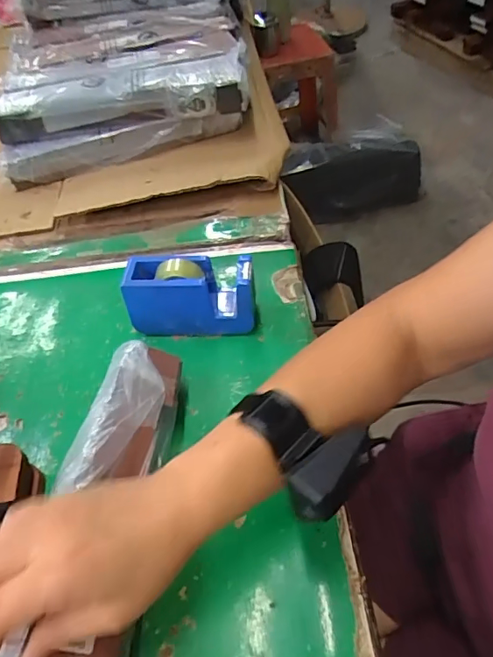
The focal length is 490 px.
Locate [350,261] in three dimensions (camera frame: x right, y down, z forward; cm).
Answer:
(23.7, -15.3, 110.3)

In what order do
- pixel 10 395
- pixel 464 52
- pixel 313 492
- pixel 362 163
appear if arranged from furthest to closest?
pixel 464 52 > pixel 362 163 > pixel 10 395 > pixel 313 492

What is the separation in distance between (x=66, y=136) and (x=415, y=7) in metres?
2.120

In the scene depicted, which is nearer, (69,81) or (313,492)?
(313,492)

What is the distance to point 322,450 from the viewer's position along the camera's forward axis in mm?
325

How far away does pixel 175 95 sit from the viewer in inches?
26.67

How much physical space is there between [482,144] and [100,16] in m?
1.504

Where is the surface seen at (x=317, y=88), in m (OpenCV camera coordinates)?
(0.282, -0.955, 1.897)

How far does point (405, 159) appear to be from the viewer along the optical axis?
149.4cm

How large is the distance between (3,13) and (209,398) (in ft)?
4.071

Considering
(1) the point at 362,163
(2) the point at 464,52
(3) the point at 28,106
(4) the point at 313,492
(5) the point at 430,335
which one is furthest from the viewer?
(2) the point at 464,52

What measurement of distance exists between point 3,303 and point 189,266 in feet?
0.831

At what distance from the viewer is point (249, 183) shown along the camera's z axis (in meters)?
0.652

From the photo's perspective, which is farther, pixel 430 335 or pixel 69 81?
pixel 69 81

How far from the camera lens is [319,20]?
97.42 inches

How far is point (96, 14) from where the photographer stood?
814mm

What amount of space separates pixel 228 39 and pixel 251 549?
0.722 metres

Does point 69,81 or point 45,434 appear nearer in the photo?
point 45,434

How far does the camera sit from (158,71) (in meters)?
0.703

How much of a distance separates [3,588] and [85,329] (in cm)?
32.1

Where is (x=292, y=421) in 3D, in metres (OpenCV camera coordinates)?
(0.032, 0.064, 0.341)

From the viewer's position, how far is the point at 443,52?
2.172m

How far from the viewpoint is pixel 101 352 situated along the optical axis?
20.77 inches
